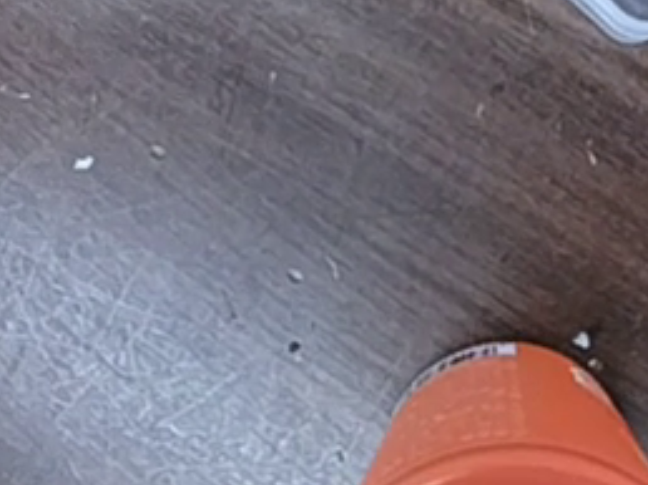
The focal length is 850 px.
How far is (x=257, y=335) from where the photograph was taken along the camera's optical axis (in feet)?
0.629

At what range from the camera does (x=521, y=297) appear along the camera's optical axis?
180mm

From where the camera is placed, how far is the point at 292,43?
0.188 meters

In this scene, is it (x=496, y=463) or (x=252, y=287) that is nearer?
(x=496, y=463)

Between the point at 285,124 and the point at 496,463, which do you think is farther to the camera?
the point at 285,124

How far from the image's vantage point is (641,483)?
0.325 feet

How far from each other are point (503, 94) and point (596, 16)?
0.026 m

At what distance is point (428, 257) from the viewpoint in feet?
0.603

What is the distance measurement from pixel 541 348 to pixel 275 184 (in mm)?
69

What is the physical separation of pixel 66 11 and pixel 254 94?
0.177 feet

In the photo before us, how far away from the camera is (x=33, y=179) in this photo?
20.1cm

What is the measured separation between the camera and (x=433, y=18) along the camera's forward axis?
182 mm

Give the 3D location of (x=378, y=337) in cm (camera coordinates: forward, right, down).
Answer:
(18.7, 1.2, 2.1)

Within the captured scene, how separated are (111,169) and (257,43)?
0.045 meters

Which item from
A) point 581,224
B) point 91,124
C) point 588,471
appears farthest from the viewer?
point 91,124

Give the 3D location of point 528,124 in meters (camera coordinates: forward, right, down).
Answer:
(0.179, 0.044, -0.026)

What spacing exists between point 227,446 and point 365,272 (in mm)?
52

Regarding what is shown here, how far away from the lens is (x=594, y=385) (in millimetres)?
160

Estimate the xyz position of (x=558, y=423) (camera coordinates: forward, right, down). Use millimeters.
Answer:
(114, 32, 25)

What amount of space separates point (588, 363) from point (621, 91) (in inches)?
2.36

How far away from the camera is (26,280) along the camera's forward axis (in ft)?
0.664

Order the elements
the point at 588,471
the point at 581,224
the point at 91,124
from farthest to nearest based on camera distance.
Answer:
1. the point at 91,124
2. the point at 581,224
3. the point at 588,471

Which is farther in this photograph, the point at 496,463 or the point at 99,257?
the point at 99,257
